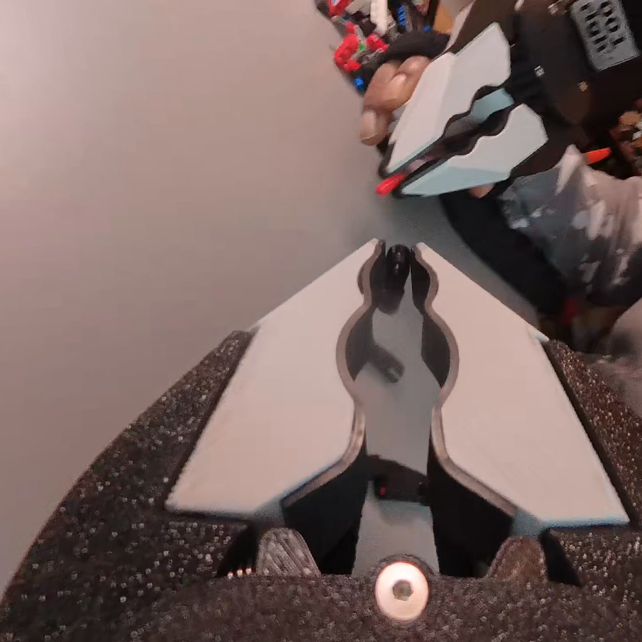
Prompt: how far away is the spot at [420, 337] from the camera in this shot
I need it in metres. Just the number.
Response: 0.250

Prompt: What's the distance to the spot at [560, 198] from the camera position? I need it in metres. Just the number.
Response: 0.348

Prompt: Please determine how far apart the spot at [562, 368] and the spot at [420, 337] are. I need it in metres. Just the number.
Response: 0.169

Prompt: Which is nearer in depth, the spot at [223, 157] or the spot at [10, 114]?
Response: spot at [10, 114]

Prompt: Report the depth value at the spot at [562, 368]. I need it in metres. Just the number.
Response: 0.082

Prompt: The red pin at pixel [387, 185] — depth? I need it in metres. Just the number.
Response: 0.184

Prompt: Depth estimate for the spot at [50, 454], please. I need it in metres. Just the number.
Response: 0.126

